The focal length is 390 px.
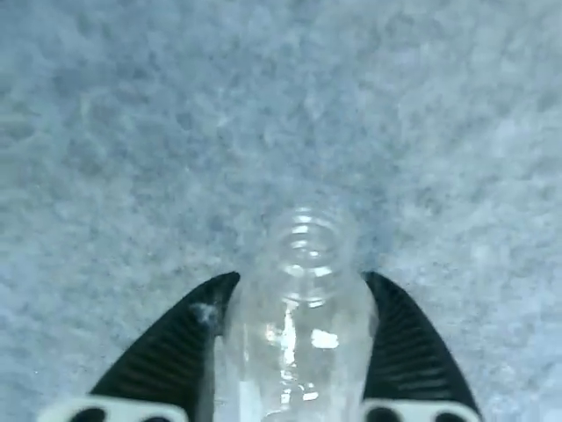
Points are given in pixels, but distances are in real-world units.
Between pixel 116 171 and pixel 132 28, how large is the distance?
41 millimetres

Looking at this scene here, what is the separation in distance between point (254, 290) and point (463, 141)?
7.1 centimetres

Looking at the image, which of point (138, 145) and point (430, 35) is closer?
point (430, 35)

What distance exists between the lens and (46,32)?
0.306ft

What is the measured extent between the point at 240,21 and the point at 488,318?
0.113 metres

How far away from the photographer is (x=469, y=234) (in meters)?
0.109

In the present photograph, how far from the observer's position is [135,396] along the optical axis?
0.079m

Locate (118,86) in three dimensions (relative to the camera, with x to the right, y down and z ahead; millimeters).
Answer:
(-43, -31, 99)

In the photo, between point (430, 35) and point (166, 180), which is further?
point (166, 180)

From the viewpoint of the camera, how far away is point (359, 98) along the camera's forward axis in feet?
0.303

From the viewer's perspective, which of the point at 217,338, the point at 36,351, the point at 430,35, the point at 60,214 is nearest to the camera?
the point at 430,35

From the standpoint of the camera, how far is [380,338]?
94 mm

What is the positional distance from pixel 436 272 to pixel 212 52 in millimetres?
87

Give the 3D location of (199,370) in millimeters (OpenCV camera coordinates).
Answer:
(-20, 35, 88)

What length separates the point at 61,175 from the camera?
11.7 centimetres

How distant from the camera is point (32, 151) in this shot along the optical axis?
0.114 metres

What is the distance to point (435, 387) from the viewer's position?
3.20 inches

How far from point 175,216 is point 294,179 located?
4.0cm

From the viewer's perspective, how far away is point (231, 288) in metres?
0.116

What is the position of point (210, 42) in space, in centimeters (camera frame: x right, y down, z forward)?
(-1.8, -3.8, 9.0)

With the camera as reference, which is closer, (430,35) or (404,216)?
(430,35)

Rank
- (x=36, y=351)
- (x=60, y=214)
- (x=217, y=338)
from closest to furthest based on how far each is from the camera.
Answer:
(x=217, y=338) → (x=60, y=214) → (x=36, y=351)

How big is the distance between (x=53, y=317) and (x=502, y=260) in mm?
165
